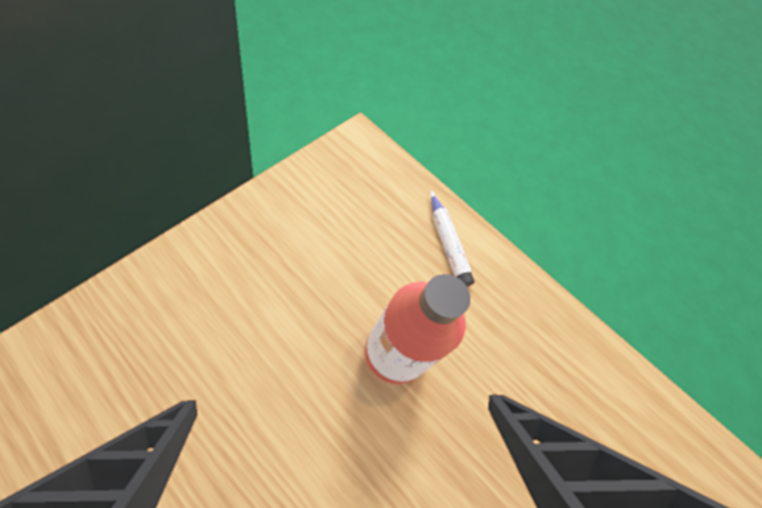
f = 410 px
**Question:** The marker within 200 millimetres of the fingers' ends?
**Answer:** no

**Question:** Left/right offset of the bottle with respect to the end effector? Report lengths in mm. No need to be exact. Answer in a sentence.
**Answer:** In the left-right direction, the bottle is displaced from the claw by 53 millimetres to the right.

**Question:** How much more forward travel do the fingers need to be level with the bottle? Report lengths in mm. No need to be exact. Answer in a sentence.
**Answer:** The forward distance from the fingertips along the approach axis to the bottle is 158 millimetres.

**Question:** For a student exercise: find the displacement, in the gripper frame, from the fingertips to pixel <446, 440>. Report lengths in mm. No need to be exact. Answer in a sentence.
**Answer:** The end effector reaches pixel <446, 440> with its fingertips after moving 93 millimetres to the right, 178 millimetres down and 203 millimetres forward.

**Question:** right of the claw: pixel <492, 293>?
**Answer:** yes

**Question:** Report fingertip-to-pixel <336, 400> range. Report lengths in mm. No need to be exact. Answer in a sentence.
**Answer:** The Euclidean distance from the gripper fingertips to pixel <336, 400> is 262 millimetres.

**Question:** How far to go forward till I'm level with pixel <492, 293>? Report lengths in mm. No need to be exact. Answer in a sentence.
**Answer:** The forward offset of pixel <492, 293> from the gripper's fingertips along the gripper's pointing direction is 305 millimetres.

